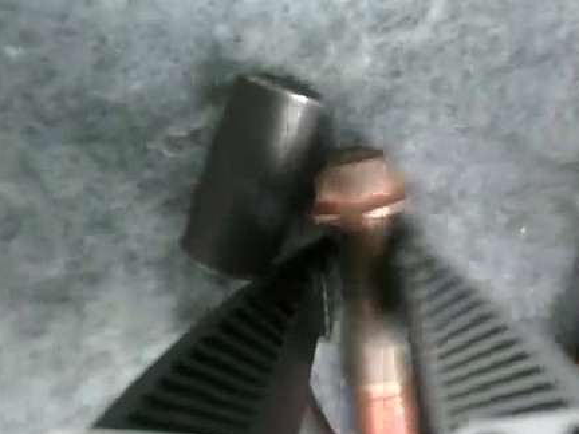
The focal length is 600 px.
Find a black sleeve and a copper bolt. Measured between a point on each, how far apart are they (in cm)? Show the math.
Black sleeve: at (256, 176), depth ≈ 10.3 cm
Copper bolt: at (362, 201), depth ≈ 10.5 cm
Gap in the image plane ≈ 1.9 cm
Depth gap = 10.5 - 10.3 = 0.2 cm
Distance = √(gap in the image plane² + depth gap²) = √(1.9² + 0.2²) = 1.9 cm
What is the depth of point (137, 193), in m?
0.114
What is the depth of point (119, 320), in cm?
11.8
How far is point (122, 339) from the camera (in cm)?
11.9
